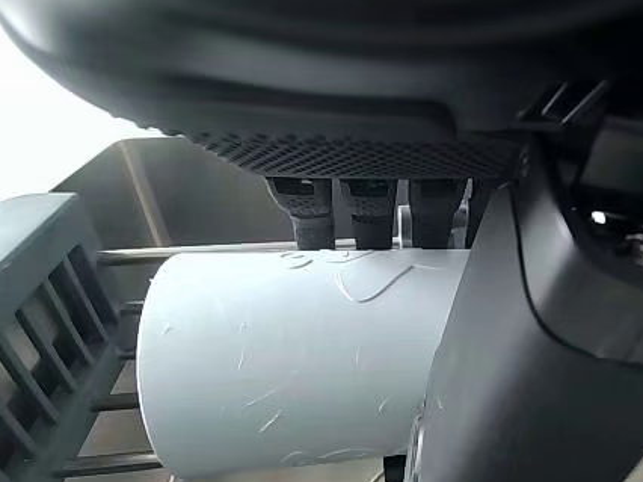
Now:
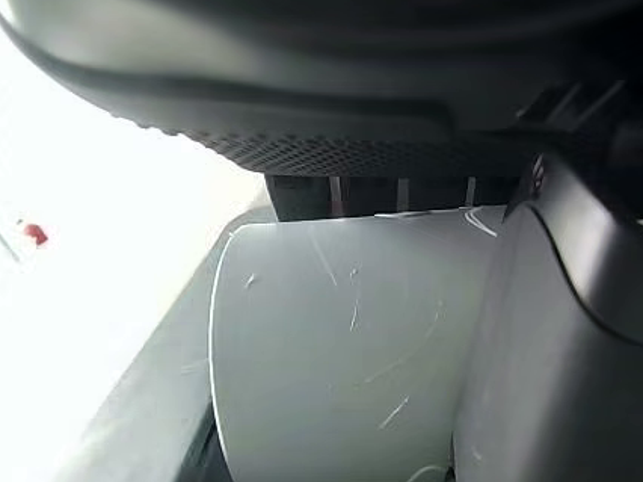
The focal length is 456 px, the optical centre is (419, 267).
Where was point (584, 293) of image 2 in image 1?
moved
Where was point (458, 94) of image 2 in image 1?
on the gripper
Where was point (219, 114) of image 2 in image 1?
on the gripper
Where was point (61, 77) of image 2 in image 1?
on the gripper
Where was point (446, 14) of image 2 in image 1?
on the gripper
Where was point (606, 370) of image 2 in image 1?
on the gripper
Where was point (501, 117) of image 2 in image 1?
on the gripper
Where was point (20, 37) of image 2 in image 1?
on the gripper
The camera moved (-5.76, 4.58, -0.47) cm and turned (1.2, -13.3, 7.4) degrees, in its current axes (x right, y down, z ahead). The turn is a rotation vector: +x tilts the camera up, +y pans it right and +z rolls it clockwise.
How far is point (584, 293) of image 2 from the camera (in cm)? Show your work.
Match in image 1: it moved, so can't triangulate
Depth by eye ≈ 5.0 cm
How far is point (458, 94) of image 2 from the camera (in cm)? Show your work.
Match in image 1: it moves with the camera, so can't triangulate
Depth by eye ≈ 5.4 cm
